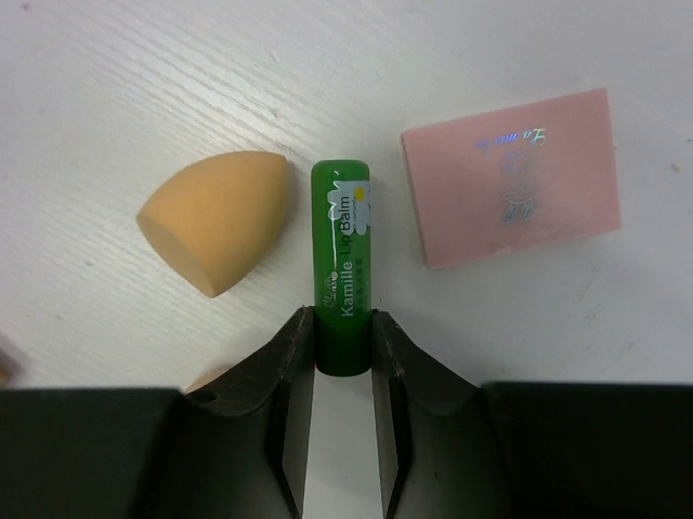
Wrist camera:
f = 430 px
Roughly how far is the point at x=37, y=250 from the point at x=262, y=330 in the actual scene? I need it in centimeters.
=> 9.1 cm.
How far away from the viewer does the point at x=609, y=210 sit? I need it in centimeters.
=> 15.6 cm.
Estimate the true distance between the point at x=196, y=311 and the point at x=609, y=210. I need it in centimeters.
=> 16.1 cm.
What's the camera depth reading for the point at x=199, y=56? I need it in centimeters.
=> 15.0 cm.
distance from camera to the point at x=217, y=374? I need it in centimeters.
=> 16.7 cm.
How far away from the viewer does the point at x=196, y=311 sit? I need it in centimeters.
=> 16.6 cm.
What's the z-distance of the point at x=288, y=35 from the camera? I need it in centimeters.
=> 15.0 cm.
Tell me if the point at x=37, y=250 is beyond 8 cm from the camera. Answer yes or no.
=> Yes.
